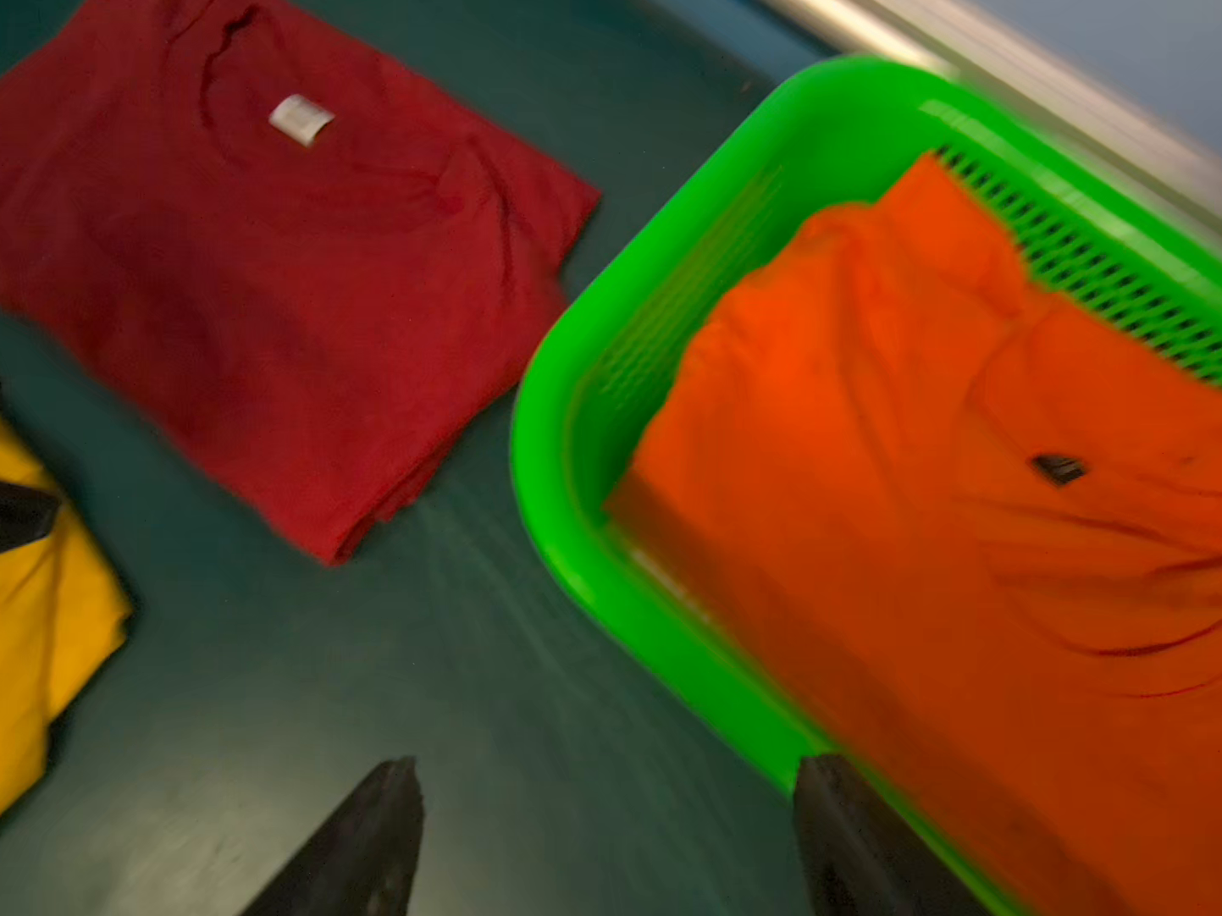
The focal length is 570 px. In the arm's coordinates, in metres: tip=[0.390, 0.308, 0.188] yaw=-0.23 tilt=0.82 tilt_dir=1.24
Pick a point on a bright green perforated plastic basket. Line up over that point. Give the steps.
Bright green perforated plastic basket: at (550, 487)
Going straight down, the gripper lands at: (556, 750)
Error right in the image ≈ -0.008 m
Error up in the image ≈ 0.081 m
Image right, in the arm's axes = (cos(yaw), sin(yaw)) = (cos(-0.23), sin(-0.23)) = (0.974, -0.228)
Image up, in the arm's axes = (-sin(yaw), cos(yaw)) = (0.228, 0.974)
Move = error right · image right + error up · image up = -0.008 · (0.974, -0.228) + 0.081 · (0.228, 0.974) = (0.011, 0.081) m
Target = tip + move = (0.390, 0.308) + (0.011, 0.081) = (0.401, 0.389) m
Length of the move = √(0.011² + 0.081²) = 0.082 m
Lined up before the move (within 0.02 m)? 0.082 ≥ 0.02, so no
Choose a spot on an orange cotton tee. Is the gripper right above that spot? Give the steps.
Orange cotton tee: at (1015, 568)
Going straight down, the gripper lands at: (556, 750)
Error right in the image ≈ 0.206 m
Error up in the image ≈ 0.073 m
Image right, in the arm's axes = (cos(yaw), sin(yaw)) = (cos(-0.23), sin(-0.23)) = (0.974, -0.228)
Image up, in the arm's axes = (-sin(yaw), cos(yaw)) = (0.228, 0.974)
Move = error right · image right + error up · image up = 0.206 · (0.974, -0.228) + 0.073 · (0.228, 0.974) = (0.217, 0.024) m
Target = tip + move = (0.390, 0.308) + (0.217, 0.024) = (0.607, 0.332) m
Length of the move = √(0.217² + 0.024²) = 0.218 m
Lined up (within 0.02 m)? 0.218 ≥ 0.02, so no
